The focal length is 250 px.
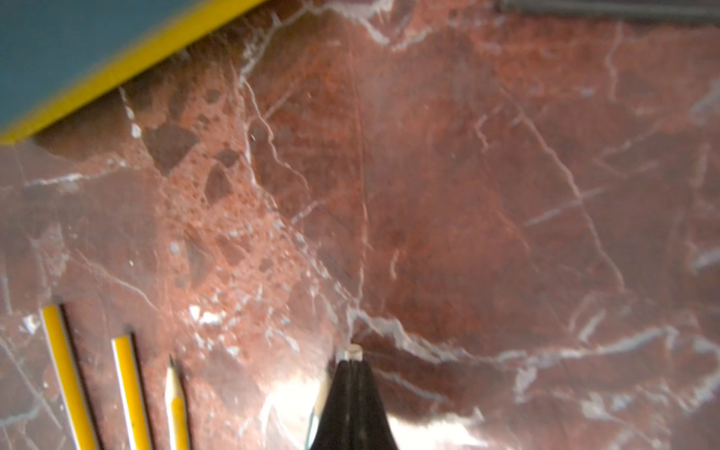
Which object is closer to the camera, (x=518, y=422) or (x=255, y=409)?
(x=518, y=422)

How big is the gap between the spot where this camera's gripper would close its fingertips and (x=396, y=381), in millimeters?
20

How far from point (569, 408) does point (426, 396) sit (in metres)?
0.049

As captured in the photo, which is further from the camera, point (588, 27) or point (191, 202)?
point (191, 202)

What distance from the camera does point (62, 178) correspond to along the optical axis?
0.136 meters

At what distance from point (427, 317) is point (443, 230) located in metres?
0.032

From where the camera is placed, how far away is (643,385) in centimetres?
8.5

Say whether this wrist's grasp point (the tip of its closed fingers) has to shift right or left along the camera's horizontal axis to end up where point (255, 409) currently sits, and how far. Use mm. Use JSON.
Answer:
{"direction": "left", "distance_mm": 44}

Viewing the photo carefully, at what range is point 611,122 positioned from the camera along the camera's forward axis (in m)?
0.086

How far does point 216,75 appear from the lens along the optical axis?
11.5 cm

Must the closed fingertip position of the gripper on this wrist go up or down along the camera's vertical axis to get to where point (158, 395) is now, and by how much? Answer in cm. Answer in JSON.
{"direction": "down", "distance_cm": 2.7}

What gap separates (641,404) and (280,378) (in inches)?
5.18

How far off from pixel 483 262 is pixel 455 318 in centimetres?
2.2

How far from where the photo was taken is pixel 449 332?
9.7 cm

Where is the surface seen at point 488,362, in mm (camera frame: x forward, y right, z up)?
(94, 51, -47)

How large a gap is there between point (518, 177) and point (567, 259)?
3.2 cm

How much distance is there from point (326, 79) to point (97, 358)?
0.574 feet

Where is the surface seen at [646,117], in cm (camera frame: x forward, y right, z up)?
(8.4, 9.8, 3.4)

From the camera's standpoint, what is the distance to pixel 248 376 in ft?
0.375

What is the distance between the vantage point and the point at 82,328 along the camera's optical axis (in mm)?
134

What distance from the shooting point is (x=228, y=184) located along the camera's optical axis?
0.116 metres

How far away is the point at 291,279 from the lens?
0.360ft

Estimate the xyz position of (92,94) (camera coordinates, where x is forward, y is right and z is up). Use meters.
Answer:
(0.121, -0.125, 0.059)

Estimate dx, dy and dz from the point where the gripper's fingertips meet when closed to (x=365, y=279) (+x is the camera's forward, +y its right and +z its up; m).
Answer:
(0.008, 0.005, 0.030)

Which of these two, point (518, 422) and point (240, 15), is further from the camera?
point (240, 15)
